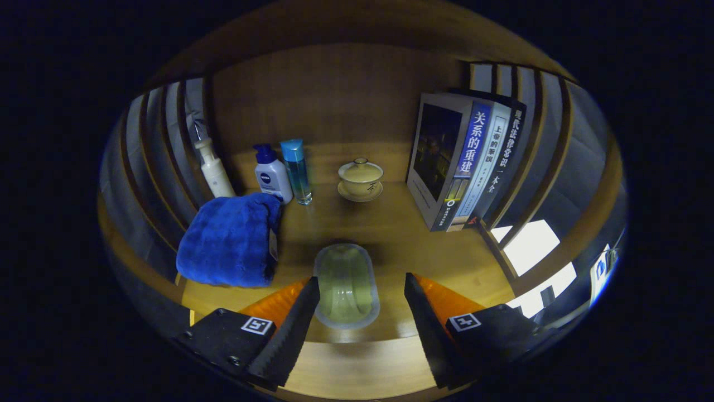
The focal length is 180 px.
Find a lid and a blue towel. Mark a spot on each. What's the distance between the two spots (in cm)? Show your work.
Lid: at (358, 172), depth ≈ 30.9 cm
Blue towel: at (224, 257), depth ≈ 16.5 cm
Gap across the image ≈ 21.8 cm
Depth gap = 30.9 − 16.5 = 14.4 cm
Total distance = √(gap across the image² + depth gap²) = √(21.8² + 14.4²) = 26.1 cm
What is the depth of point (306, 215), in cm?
31.1
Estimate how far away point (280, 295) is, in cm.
10.2
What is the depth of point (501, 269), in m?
0.19
